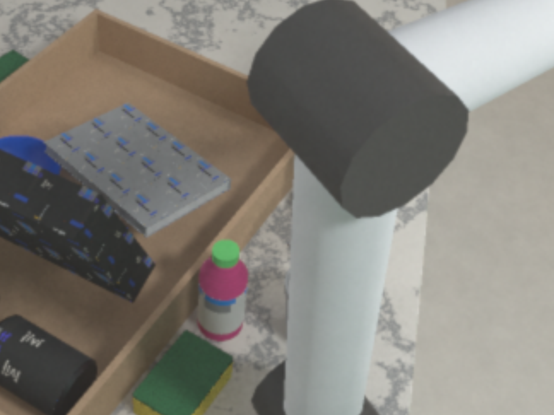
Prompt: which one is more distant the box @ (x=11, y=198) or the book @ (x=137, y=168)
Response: the book

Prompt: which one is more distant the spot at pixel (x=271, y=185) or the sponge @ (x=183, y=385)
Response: the spot at pixel (x=271, y=185)

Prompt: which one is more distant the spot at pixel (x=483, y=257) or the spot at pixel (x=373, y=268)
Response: the spot at pixel (x=483, y=257)

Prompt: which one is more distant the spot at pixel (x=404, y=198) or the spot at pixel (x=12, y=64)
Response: the spot at pixel (x=12, y=64)

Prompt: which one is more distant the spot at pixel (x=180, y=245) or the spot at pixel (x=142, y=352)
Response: the spot at pixel (x=180, y=245)

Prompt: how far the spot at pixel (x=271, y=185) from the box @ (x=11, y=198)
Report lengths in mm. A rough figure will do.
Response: 364 mm

